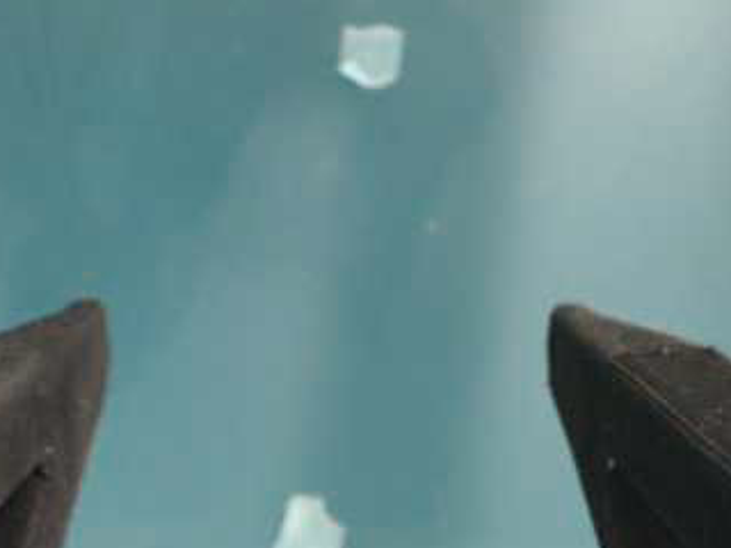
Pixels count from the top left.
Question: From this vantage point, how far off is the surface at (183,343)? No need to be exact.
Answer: It's roughly 26 centimeters from the lens.

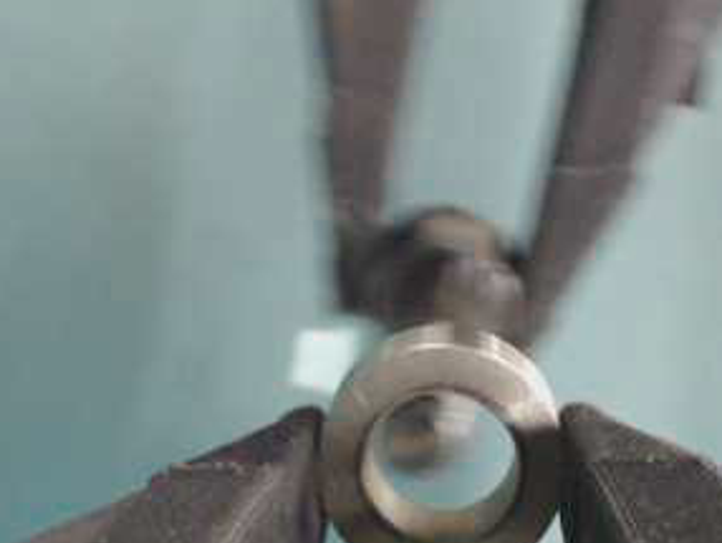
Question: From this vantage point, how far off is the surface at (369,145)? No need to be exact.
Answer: It's roughly 23 centimeters from the lens.

